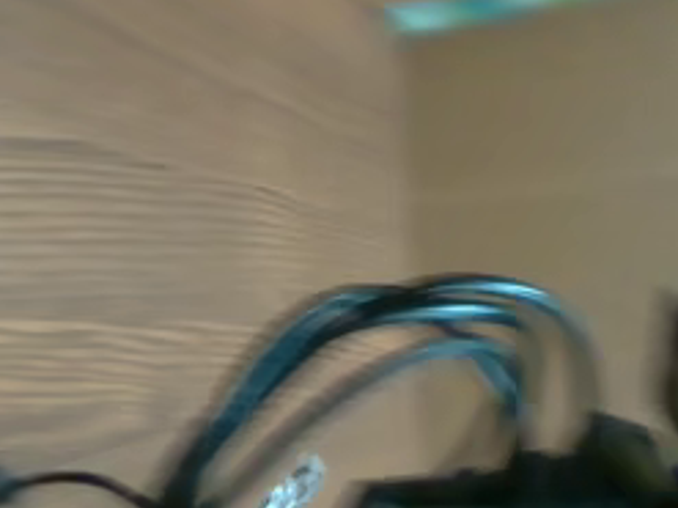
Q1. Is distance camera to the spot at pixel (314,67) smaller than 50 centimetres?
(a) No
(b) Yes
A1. (a) No

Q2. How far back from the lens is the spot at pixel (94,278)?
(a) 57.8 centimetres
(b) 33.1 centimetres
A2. (a) 57.8 centimetres

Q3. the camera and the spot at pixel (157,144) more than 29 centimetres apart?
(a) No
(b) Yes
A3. (b) Yes

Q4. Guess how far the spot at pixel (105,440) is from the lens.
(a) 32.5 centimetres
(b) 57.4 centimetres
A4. (b) 57.4 centimetres

